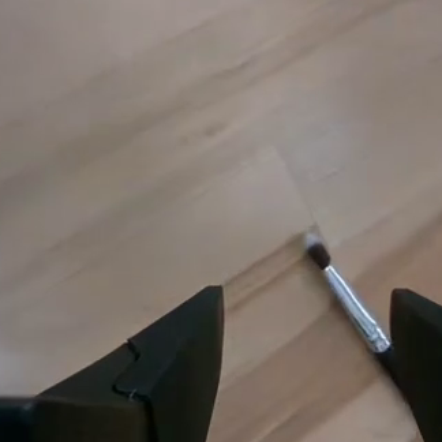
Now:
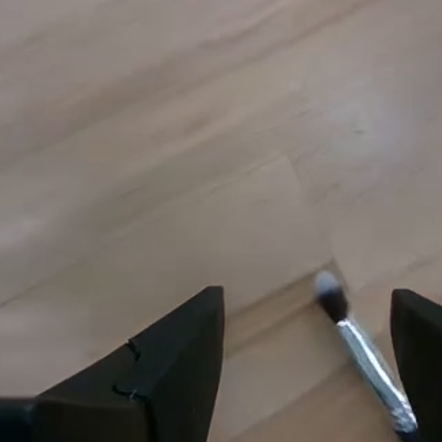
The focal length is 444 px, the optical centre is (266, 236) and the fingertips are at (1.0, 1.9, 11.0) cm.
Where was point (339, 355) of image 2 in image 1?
[326, 296]
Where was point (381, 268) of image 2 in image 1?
[352, 227]
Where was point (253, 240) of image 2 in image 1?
[257, 212]
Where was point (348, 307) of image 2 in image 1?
[330, 259]
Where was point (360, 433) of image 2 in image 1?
[346, 361]
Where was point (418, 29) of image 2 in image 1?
[364, 56]
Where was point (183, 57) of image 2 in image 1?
[199, 85]
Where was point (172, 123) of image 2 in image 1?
[191, 132]
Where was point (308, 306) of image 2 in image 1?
[300, 260]
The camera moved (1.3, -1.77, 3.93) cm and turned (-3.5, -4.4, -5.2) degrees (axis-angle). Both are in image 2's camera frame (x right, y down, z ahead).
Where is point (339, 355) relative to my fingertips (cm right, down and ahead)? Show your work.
Match in image 1: (326, 296)
Lens distortion: small
Without the rotation = (326, 296) rotated by (3.5, 4.4, 5.2) degrees = (356, 276)
Shift in y = 276 − 355 = -79 px
Pixels from centre = 276 − 236 = 40 px
Depth = (focal length × move down − pixels from centre × move ahead) / shift = (444 × (-1.77) − 40 × 3.93) / (-79) = (-785.88 − 157.2) / (-79) = -943.08 / (-79) = 11.9 cm
Right of the camera = (x − centre x) × depth / focal length = (339 − 266) × 11.9 / 444 = 2.0 cm
Down from the camera = (y − centre y) × depth / focal length = (355 − 236) × 11.9 / 444 = 3.2 cm
From the fingertips = (right, down, depth) − fingertips = (2.0, 3.2, 11.9) − (1.0, 1.9, 11.0) = (1.0, 1.3, 0.9) cm
Between the fingers? maybe
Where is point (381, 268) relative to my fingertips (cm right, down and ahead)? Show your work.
Match in image 1: (352, 227)
Lens distortion: small
Without the rotation = (352, 227) rotated by (3.5, 4.4, 5.2) degrees = (390, 209)
Shift in y = 209 − 268 = -59 px
Pixels from centre = 209 − 236 = -27 px
Depth = (focal length × move down − pixels from centre × move ahead) / shift = (444 × (-1.77) − (-27) × 3.93) / (-59) = (-785.88 − (-106.11)) / (-59) = -679.77 / (-59) = 11.5 cm
Right of the camera = (x − centre x) × depth / focal length = (381 − 266) × 11.5 / 444 = 3.0 cm
Down from the camera = (y − centre y) × depth / focal length = (268 − 236) × 11.5 / 444 = 0.8 cm
From the fingertips = (right, down, depth) − fingertips = (3.0, 0.8, 11.5) − (1.0, 1.9, 11.0) = (2.0, -1.1, 0.5) cm
Between the fingers? maybe
